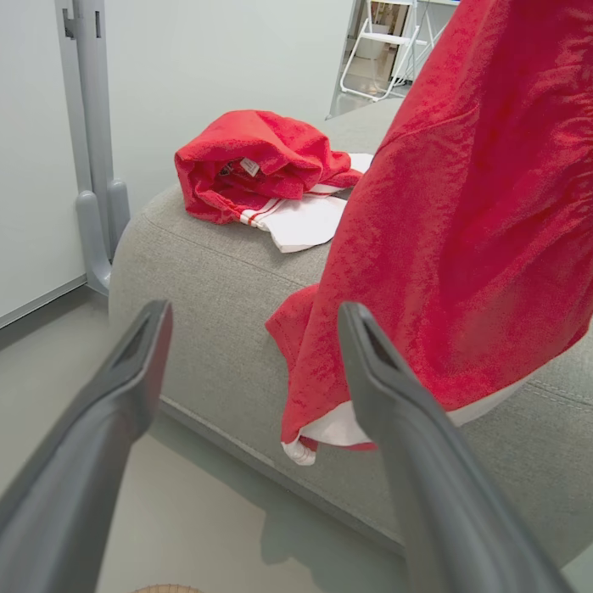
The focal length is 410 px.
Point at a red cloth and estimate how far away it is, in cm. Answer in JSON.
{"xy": [282, 149], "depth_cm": 39.9}
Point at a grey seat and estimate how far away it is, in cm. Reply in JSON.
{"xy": [557, 442], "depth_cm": 31.3}
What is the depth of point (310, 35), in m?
1.123
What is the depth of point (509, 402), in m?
0.323
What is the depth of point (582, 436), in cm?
30.9
